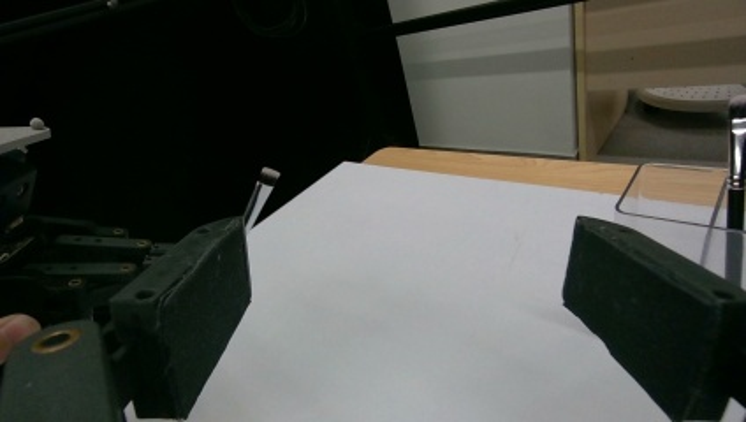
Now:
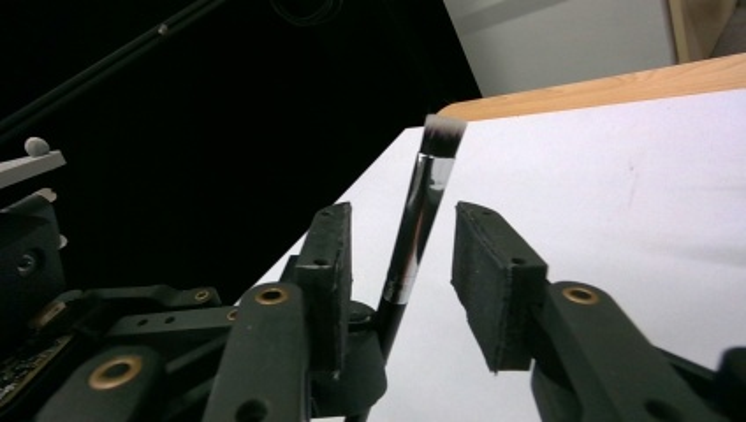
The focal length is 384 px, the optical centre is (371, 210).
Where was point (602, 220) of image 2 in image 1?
[488, 276]
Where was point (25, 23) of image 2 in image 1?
out of view
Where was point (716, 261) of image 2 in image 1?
[557, 320]
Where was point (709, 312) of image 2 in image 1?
[544, 357]
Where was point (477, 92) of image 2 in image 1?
[416, 140]
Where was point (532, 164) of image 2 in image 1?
[445, 218]
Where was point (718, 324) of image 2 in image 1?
[548, 367]
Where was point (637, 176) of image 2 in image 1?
[519, 245]
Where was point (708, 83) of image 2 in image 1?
[581, 181]
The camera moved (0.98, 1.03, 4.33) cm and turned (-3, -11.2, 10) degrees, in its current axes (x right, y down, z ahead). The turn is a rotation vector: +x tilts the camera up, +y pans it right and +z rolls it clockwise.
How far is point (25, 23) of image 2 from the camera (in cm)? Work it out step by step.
In image 1: out of view, so can't triangulate
Depth by eye ~ 92.4 cm
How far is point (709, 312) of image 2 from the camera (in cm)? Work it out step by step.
In image 1: (544, 357)
Lens distortion: small
With the camera's turn undone = (544, 357) rotated by (3, 11.2, -10) degrees = (665, 309)
Disparity in x = 665 - 709 = -44 px
Pixels from centre = 665 - 371 = 294 px
Depth = (focal length * move right - pixels from centre * move ahead) / disparity = (384 * 0.98 - 294 * 4.33) / (-44) = (376.32 - 1273.02) / (-44) = -896.7 / (-44) = 20.4 cm
